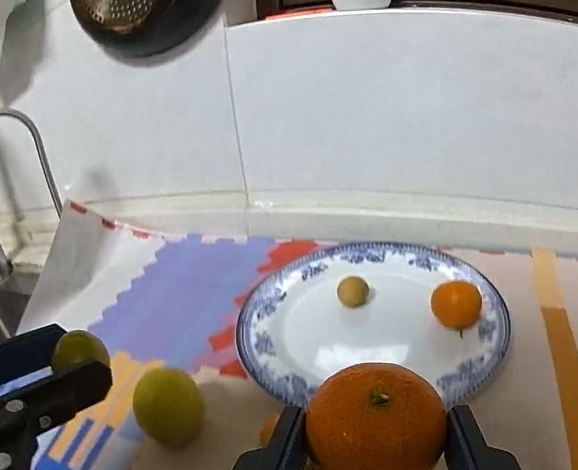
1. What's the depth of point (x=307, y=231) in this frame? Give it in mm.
About 443 millimeters.
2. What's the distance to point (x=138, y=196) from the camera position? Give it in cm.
About 52.8 centimeters.
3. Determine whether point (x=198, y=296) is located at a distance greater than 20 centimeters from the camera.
Yes.
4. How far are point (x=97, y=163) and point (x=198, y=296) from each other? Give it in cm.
About 27.5 centimeters.
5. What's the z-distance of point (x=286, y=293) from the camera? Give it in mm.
About 364 millimeters.
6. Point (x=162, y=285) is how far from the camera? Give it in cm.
About 43.3 centimeters.
